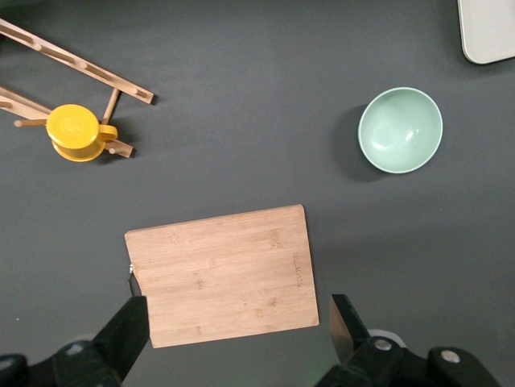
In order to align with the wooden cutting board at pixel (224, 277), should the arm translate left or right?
Going by the photo, left.
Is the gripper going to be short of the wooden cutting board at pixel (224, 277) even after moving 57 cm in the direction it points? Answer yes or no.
No
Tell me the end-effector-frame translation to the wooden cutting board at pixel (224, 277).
Shift 5.7 cm left, 12.5 cm down and 40.9 cm forward.
